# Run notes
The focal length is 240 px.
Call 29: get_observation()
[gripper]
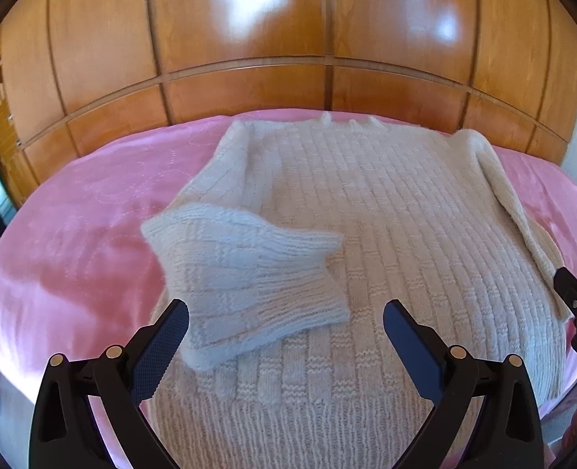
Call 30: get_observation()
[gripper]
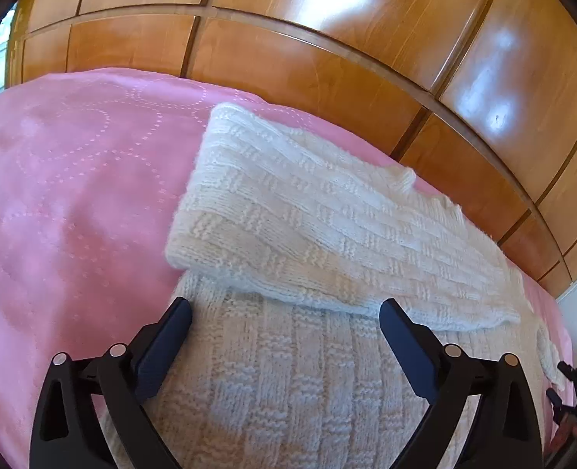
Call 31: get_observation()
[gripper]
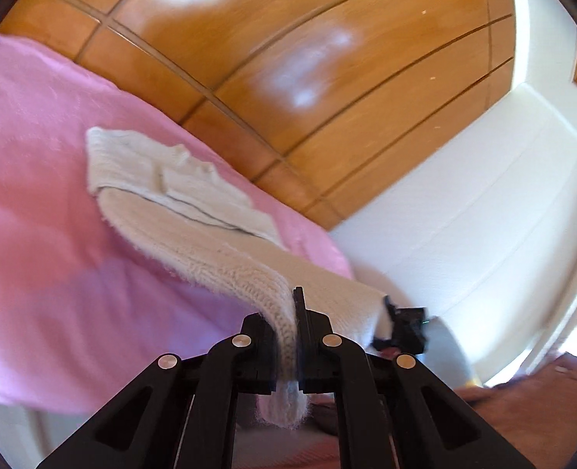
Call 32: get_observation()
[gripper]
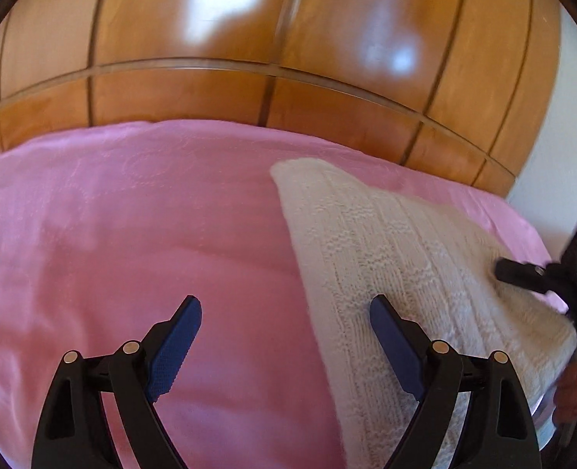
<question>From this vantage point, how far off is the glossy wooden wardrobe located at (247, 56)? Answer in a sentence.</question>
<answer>In camera coordinates, the glossy wooden wardrobe located at (247, 56) has a depth of 34.6 cm.</answer>
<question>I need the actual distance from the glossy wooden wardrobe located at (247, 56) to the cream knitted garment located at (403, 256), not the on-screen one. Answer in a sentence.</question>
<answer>Taking depth into account, the glossy wooden wardrobe located at (247, 56) and the cream knitted garment located at (403, 256) are 42.6 cm apart.</answer>
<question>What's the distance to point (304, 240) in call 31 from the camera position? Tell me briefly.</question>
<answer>Point (304, 240) in call 31 sits 92.6 cm from the camera.</answer>
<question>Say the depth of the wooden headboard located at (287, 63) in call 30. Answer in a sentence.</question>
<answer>As far as I can tell, the wooden headboard located at (287, 63) in call 30 is 28.6 cm from the camera.</answer>
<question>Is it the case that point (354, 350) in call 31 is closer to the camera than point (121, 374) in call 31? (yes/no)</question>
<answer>Yes</answer>
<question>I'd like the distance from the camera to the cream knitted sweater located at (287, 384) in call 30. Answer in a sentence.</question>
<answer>The distance between the lens and the cream knitted sweater located at (287, 384) in call 30 is 8.9 cm.</answer>
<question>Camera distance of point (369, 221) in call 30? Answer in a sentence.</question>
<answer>The photo places point (369, 221) in call 30 at a depth of 17.2 cm.</answer>
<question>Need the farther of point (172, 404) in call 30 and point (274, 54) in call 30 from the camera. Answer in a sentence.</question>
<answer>Of point (172, 404) in call 30 and point (274, 54) in call 30, the more distant from the viewpoint is point (274, 54) in call 30.</answer>
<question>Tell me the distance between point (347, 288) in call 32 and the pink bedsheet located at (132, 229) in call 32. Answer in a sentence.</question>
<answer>Point (347, 288) in call 32 and the pink bedsheet located at (132, 229) in call 32 sit about 18.4 cm from each other.</answer>
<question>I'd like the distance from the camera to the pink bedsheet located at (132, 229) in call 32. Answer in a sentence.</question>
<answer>The distance between the lens and the pink bedsheet located at (132, 229) in call 32 is 18.0 cm.</answer>
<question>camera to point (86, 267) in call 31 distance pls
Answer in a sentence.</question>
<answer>Point (86, 267) in call 31 has a depth from the camera of 16.7 cm.</answer>
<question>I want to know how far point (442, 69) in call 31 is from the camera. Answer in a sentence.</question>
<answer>The camera sees point (442, 69) in call 31 at a depth of 69.2 cm.</answer>
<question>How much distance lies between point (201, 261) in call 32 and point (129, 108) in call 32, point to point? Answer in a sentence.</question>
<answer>The estimated distance from point (129, 108) in call 32 to point (201, 261) in call 32 is 41.2 cm.</answer>
